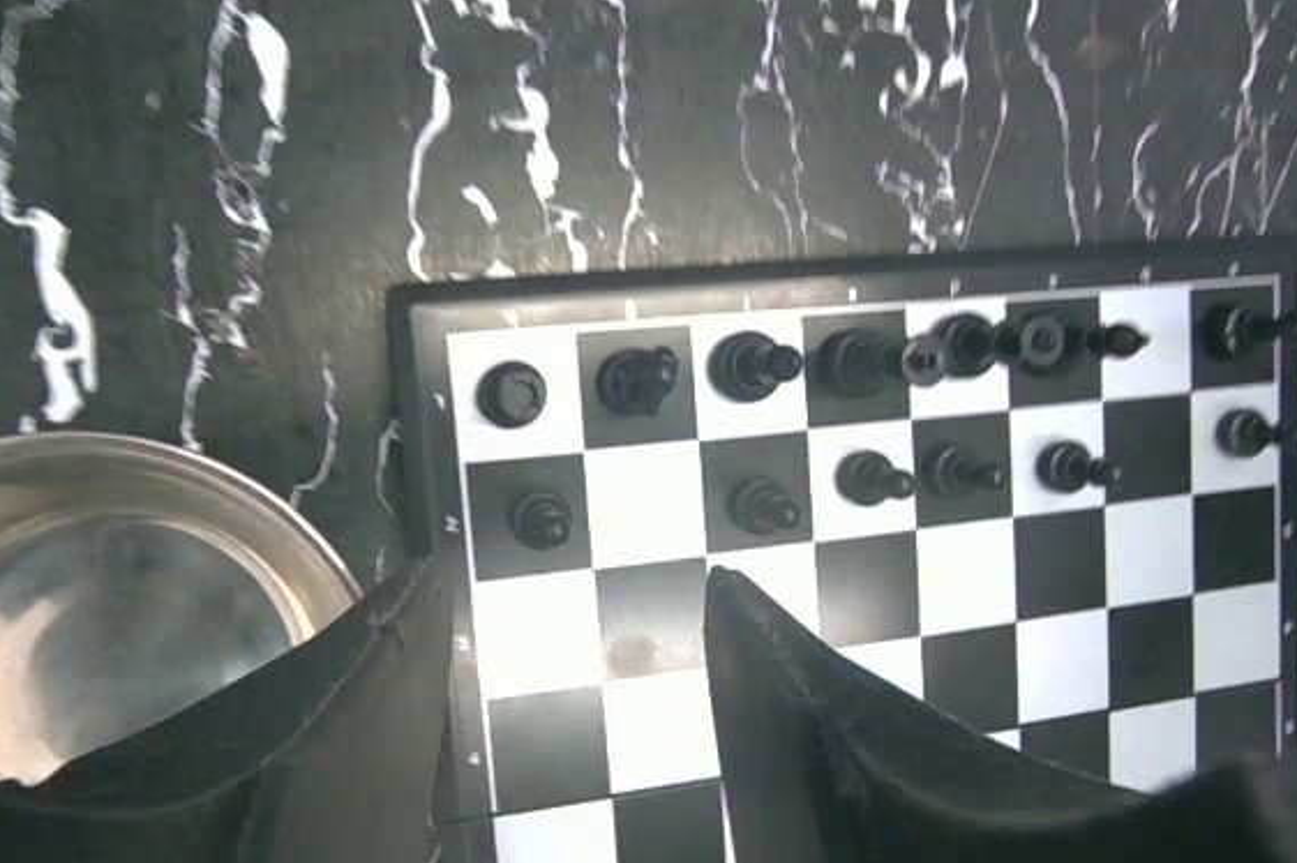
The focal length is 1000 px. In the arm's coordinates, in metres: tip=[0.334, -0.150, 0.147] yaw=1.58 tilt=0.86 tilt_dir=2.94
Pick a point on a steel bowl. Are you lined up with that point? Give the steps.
Steel bowl: pixel (65, 578)
Spot straight below the gripper: (479, 513)
Offset right in the picture: about -0.102 m
Offset up in the picture: about -0.016 m
Picture right, in the arm's axes = (cos(yaw), sin(yaw)) = (cos(1.58), sin(1.58)) = (-0.009, 1.000)
Picture up, in the arm's axes = (-sin(yaw), cos(yaw)) = (-1.000, -0.009)
Move = offset right * picture right + offset up * picture up = -0.102 * (-0.009, 1.000) + (-0.016) * (-1.000, -0.009) = (0.017, -0.102) m
Goal = tip + move = (0.334, -0.150) + (0.017, -0.102) = (0.351, -0.252) m
Distance to move = sqrt(0.017^2 + (-0.102)^2) = 0.103 m
Lined up (within 0.02 m)? 0.103 >= 0.02, so no
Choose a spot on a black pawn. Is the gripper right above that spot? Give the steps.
Black pawn: pixel (875, 481)
Spot straight below the gripper: (479, 513)
Offset right in the picture: about 0.105 m
Offset up in the picture: about 0.008 m
Picture right, in the arm's axes = (cos(yaw), sin(yaw)) = (cos(1.58), sin(1.58)) = (-0.009, 1.000)
Picture up, in the arm's axes = (-sin(yaw), cos(yaw)) = (-1.000, -0.009)
Move = offset right * picture right + offset up * picture up = 0.105 * (-0.009, 1.000) + 0.008 * (-1.000, -0.009) = (-0.009, 0.105) m
Goal = tip + move = (0.334, -0.150) + (-0.009, 0.105) = (0.325, -0.045) m
Distance to move = sqrt((-0.009)^2 + 0.105^2) = 0.105 m
Lined up (within 0.02 m)? 0.105 >= 0.02, so no
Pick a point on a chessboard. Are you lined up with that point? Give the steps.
Chessboard: pixel (970, 439)
Spot straight below the gripper: (479, 513)
Offset right in the picture: about 0.141 m
Offset up in the picture: about 0.019 m
Picture right, in the arm's axes = (cos(yaw), sin(yaw)) = (cos(1.58), sin(1.58)) = (-0.009, 1.000)
Picture up, in the arm's axes = (-sin(yaw), cos(yaw)) = (-1.000, -0.009)
Move = offset right * picture right + offset up * picture up = 0.141 * (-0.009, 1.000) + 0.019 * (-1.000, -0.009) = (-0.020, 0.141) m
Goal = tip + move = (0.334, -0.150) + (-0.020, 0.141) = (0.314, -0.009) m
Distance to move = sqrt((-0.020)^2 + 0.141^2) = 0.142 m
Lined up (within 0.02 m)? 0.142 >= 0.02, so no
